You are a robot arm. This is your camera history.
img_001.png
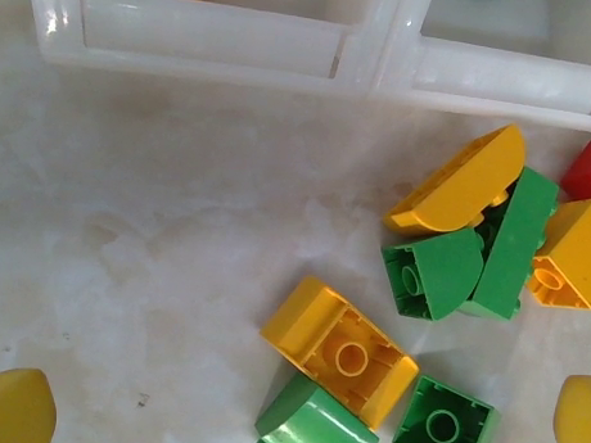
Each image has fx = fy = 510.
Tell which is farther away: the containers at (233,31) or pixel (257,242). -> pixel (257,242)
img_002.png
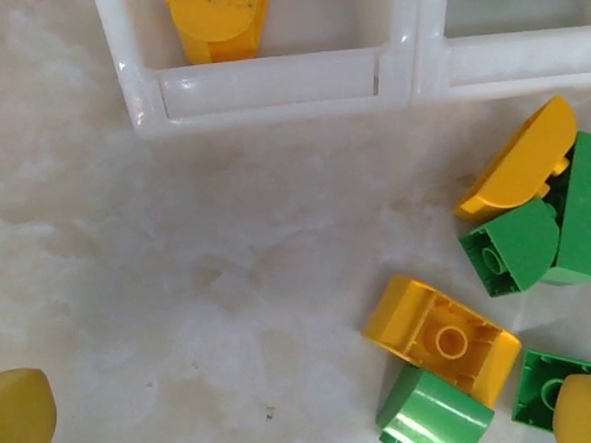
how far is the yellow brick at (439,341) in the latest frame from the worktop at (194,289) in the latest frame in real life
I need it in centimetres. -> 11.0
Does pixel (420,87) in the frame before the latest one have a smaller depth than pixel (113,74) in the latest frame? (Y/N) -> Y.
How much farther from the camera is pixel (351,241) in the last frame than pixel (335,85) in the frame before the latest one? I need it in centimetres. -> 4.4
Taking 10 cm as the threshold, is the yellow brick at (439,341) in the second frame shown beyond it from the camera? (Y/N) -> Y.
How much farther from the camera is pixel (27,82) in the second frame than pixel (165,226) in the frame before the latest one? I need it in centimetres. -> 4.4
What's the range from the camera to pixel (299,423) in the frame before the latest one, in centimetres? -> 18.3
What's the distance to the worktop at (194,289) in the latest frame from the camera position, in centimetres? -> 23.1
